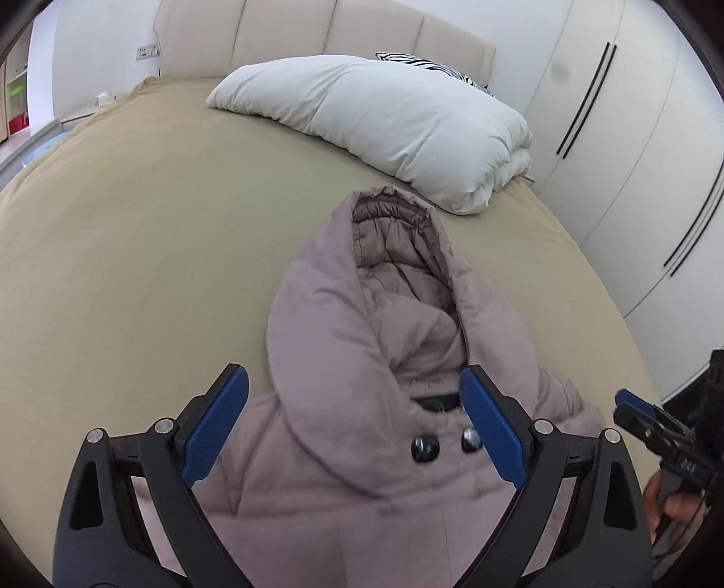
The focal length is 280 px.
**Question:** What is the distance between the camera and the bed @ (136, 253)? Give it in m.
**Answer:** roughly 0.254 m

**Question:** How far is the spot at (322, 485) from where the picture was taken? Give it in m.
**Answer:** roughly 0.153 m

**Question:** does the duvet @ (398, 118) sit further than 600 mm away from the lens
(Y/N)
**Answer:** N

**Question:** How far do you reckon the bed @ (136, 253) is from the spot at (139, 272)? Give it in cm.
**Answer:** roughly 3.2 cm

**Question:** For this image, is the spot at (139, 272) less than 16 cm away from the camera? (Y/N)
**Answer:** N

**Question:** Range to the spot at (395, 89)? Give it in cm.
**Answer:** roughly 41.2 cm

